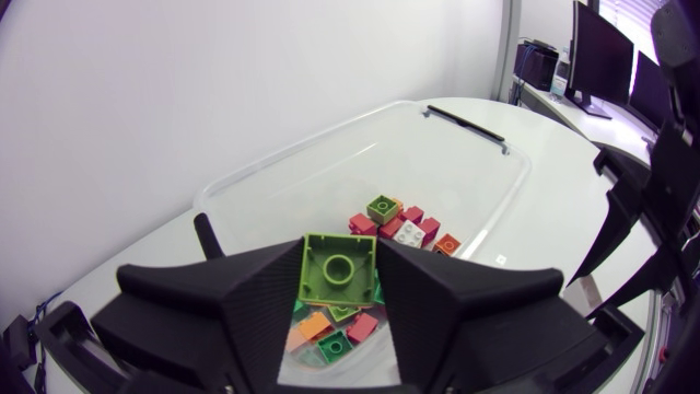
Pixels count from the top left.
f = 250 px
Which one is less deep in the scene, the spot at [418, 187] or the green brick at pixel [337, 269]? green brick at pixel [337, 269]
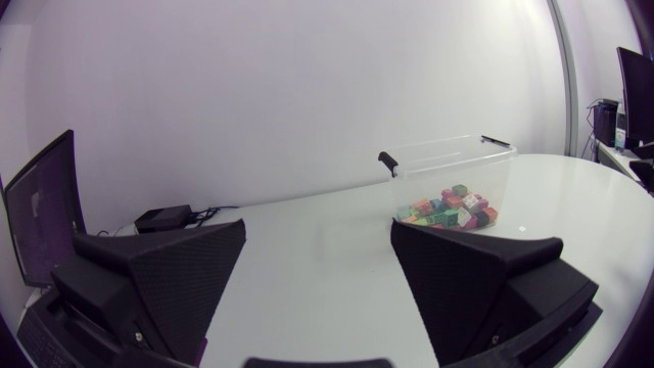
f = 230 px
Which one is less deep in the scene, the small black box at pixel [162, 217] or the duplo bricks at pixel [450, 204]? duplo bricks
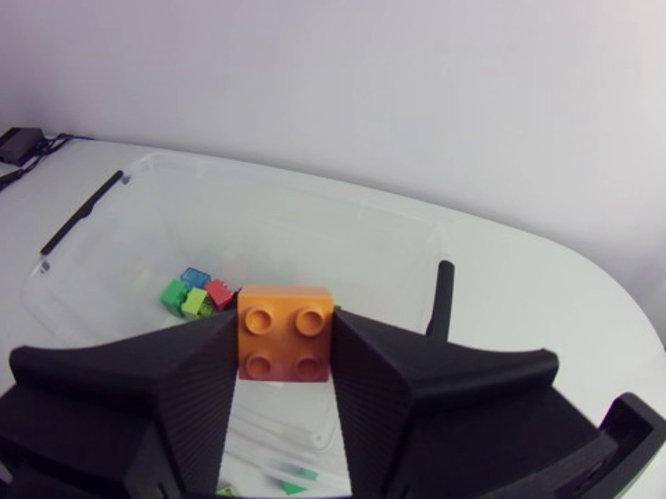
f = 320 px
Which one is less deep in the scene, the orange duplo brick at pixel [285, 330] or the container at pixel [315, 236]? orange duplo brick
